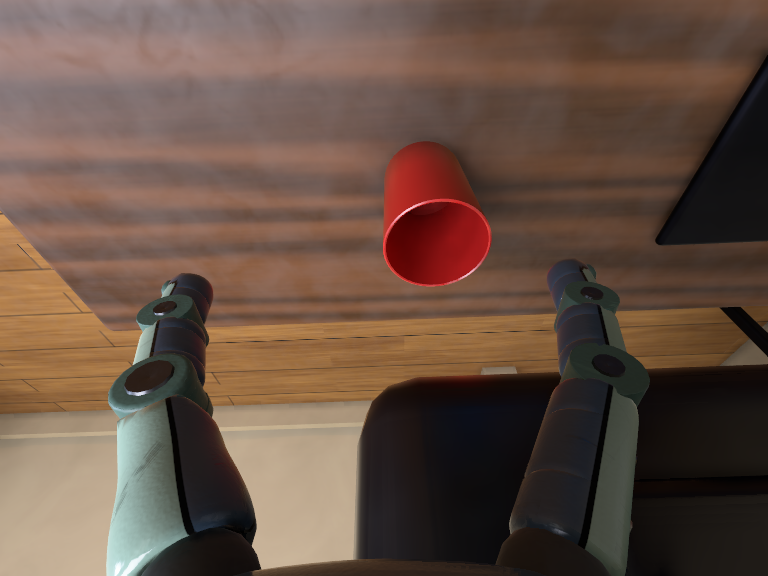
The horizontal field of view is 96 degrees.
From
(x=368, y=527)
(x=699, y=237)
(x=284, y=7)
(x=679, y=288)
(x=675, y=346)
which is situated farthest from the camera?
(x=675, y=346)

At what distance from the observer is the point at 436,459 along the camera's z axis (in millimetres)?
107

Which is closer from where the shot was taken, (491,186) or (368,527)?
(368,527)

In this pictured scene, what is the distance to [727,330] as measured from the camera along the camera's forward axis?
1641 millimetres

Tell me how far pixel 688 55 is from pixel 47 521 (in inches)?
108.51

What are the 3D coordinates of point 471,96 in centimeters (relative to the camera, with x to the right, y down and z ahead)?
(6.9, -15.1, 27.4)

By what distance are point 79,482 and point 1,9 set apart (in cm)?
245.9

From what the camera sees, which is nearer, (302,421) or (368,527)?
(368,527)

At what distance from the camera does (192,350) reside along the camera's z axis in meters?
0.068

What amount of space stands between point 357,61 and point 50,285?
1.710m

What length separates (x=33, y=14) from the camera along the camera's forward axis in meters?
0.234

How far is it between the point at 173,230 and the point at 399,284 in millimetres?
247

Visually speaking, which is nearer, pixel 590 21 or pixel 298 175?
pixel 590 21

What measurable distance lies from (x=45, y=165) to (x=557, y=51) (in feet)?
1.422

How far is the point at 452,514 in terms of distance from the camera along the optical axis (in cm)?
9.7

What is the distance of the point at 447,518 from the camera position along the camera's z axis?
96mm

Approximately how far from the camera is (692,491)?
0.283ft

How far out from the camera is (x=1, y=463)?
194.8 centimetres

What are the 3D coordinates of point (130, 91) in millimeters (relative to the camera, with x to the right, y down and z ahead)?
(-195, -151, 267)

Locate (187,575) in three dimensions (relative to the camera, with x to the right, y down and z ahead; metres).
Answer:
(-0.020, 0.030, 0.036)

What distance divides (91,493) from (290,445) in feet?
3.384

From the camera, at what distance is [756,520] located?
81 millimetres

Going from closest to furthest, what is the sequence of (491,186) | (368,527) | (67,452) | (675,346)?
(368,527) < (491,186) < (675,346) < (67,452)
